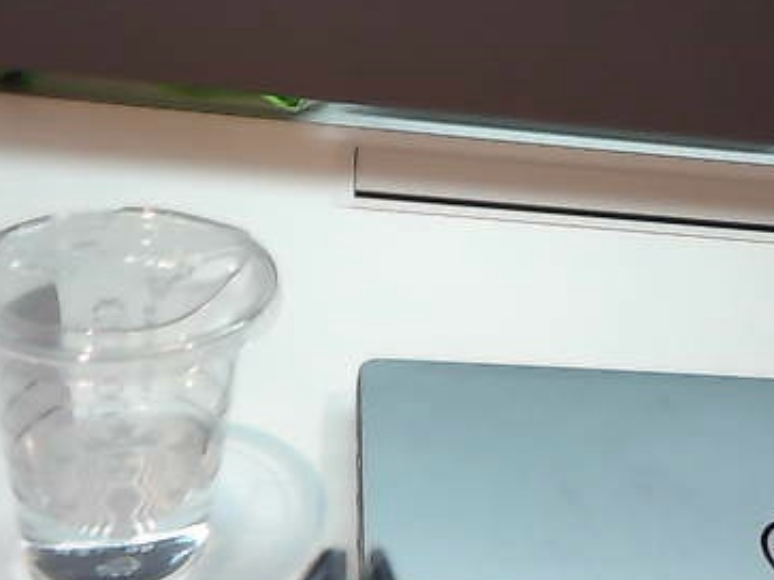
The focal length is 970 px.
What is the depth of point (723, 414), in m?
0.417
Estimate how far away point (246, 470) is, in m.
0.378
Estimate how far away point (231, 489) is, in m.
0.367
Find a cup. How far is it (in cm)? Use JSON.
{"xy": [111, 316], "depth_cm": 28.9}
